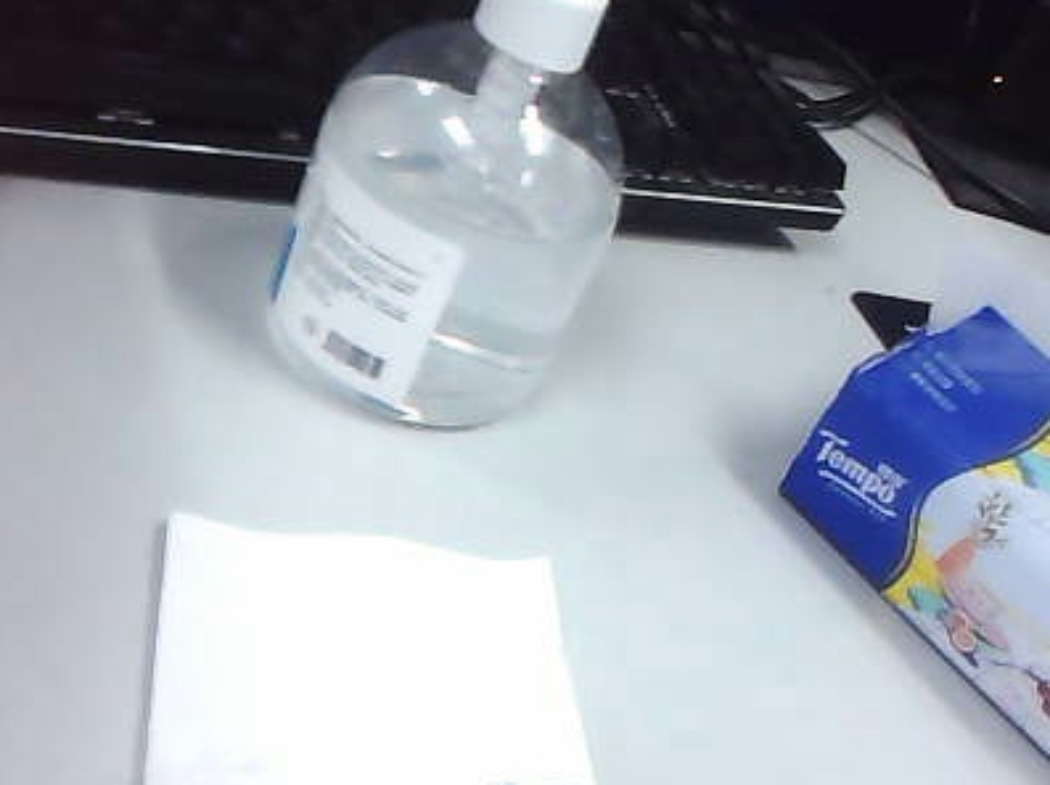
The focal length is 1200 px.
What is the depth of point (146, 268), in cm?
35.0
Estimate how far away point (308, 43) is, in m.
0.412
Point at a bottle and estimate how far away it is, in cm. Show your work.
Pixel: (445, 236)
Edge pixels: (350, 73), (623, 159)
Apparent size = √((623 - 350)² + (159 - 73)²) = 286 px
Real size ≈ 7.6 cm
Distance from the camera = focal length · real size / apparent size = 1200 · 7.6 / 286 = 31.9 cm
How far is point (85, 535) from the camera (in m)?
0.270
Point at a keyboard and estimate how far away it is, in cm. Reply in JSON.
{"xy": [313, 11], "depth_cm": 43.0}
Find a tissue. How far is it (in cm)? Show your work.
Pixel: (350, 728)
Edge pixels: (146, 736), (589, 768)
Apparent size = √((589 - 146)² + (768 - 736)²) = 444 px
Real size ≈ 9.5 cm
Distance from the camera = focal length · real size / apparent size = 1200 · 9.5 / 444 = 25.7 cm
